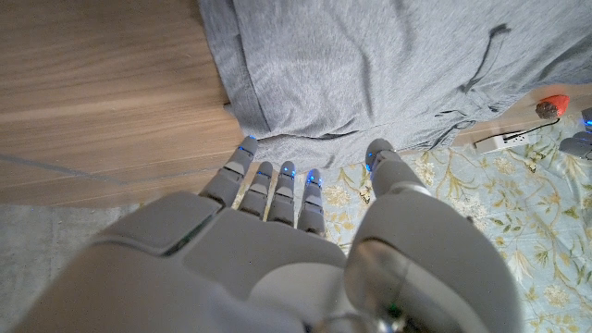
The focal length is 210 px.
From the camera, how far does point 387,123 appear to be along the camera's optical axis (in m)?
0.35

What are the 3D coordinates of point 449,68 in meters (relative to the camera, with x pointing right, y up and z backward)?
(0.153, 0.099, -0.211)

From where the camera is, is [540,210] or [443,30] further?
[540,210]

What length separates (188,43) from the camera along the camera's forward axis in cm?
14.4

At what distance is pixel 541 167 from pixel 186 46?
1.21 meters

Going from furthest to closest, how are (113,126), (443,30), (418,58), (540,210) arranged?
(540,210) > (113,126) > (418,58) > (443,30)

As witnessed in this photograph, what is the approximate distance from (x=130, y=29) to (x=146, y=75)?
0.140 feet

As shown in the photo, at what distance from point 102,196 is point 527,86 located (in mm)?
844

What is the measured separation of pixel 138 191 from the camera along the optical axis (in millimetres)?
519

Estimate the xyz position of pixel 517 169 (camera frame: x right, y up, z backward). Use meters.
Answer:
(0.842, 0.014, -0.793)

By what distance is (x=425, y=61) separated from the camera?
0.624 ft

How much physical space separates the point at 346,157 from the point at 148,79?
436 millimetres

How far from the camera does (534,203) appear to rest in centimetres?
76.7

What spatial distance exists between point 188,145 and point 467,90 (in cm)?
39.7

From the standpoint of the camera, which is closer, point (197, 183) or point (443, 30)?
point (443, 30)

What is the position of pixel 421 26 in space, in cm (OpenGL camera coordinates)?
(9.0, 10.1, -15.2)

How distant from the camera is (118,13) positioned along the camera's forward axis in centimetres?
11.7

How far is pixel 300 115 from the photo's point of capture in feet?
0.79

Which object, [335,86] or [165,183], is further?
[165,183]

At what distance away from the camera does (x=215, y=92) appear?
201mm

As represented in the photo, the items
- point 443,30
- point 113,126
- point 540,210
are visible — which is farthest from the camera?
point 540,210

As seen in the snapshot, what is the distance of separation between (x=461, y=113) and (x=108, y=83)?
481mm

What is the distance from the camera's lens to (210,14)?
11.4cm
